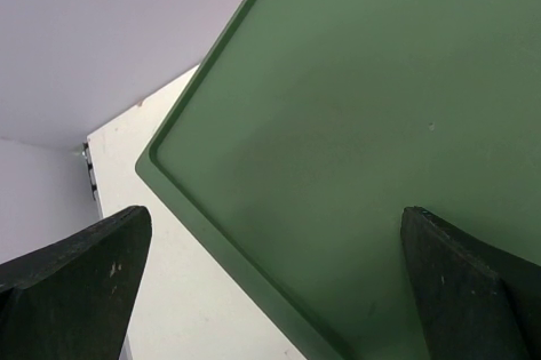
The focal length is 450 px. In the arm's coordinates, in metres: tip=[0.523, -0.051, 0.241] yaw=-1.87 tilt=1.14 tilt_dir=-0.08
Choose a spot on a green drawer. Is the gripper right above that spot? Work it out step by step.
Green drawer: pixel (439, 49)
Spot straight below the gripper: (300, 220)
Gap right in the picture ~ 0.054 m
Gap up in the picture ~ 0.056 m
Picture right, in the arm's axes = (cos(yaw), sin(yaw)) = (cos(-1.87), sin(-1.87)) = (-0.295, -0.956)
Picture up, in the arm's axes = (-sin(yaw), cos(yaw)) = (0.956, -0.295)
Move = gap right * picture right + gap up * picture up = 0.054 * (-0.295, -0.956) + 0.056 * (0.956, -0.295) = (0.038, -0.068) m
New position = tip + move = (0.523, -0.051) + (0.038, -0.068) = (0.561, -0.119) m
Length of the move = sqrt(0.038**2 + (-0.068)**2) = 0.078 m
Lined up (within 0.02 m)? 0.078 >= 0.02, so no
